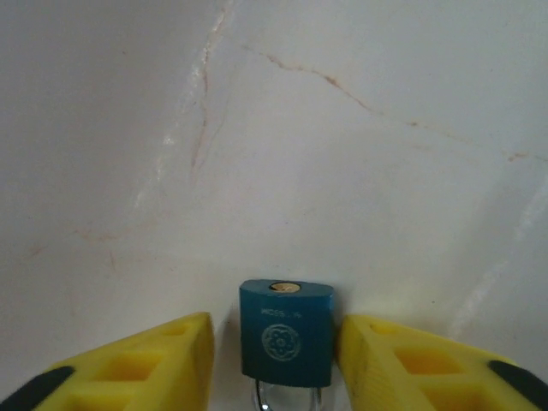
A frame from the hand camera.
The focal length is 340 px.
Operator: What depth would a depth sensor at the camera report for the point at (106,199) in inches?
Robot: Around 4.0 inches.
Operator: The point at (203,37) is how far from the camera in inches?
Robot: Around 3.6 inches.
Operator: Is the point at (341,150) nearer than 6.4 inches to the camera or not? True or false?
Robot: True.
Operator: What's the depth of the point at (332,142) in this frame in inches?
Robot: Around 3.5 inches.
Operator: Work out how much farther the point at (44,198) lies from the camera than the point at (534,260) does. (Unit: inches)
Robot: Around 1.0 inches.
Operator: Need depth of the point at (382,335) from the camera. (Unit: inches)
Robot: Around 3.0 inches.
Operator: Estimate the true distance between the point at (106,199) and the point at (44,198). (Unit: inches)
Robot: Around 0.9 inches.
